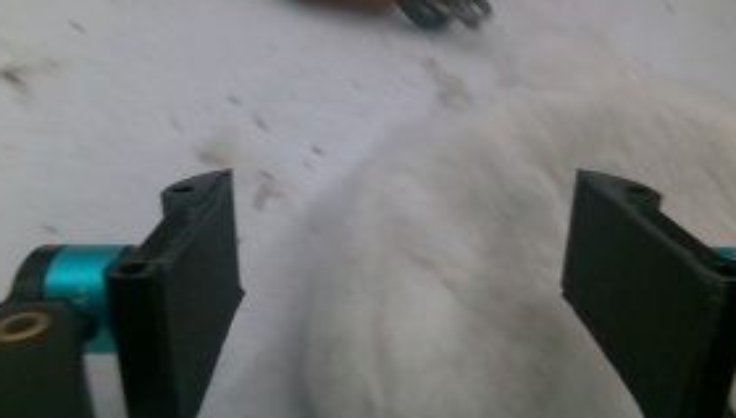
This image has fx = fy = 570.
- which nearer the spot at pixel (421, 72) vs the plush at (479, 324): The plush at (479, 324).
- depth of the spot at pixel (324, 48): 170 millimeters.
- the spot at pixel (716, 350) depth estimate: 71 millimeters.
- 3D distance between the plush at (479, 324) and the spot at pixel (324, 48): 92 millimeters.
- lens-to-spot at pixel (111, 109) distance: 136 millimeters.
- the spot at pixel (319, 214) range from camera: 137 millimeters.
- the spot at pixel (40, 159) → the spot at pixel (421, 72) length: 108 millimeters.
